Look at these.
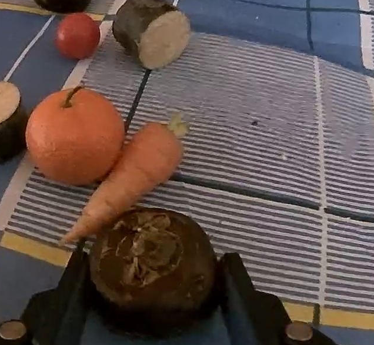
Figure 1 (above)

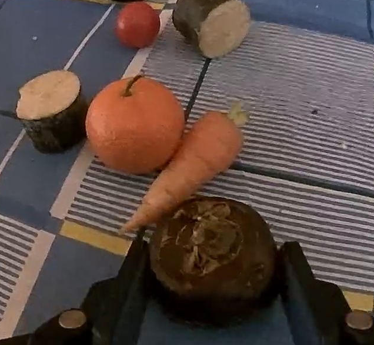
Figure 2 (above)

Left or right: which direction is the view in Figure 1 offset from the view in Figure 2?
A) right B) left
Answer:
A
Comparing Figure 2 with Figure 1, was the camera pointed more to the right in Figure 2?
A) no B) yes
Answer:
A
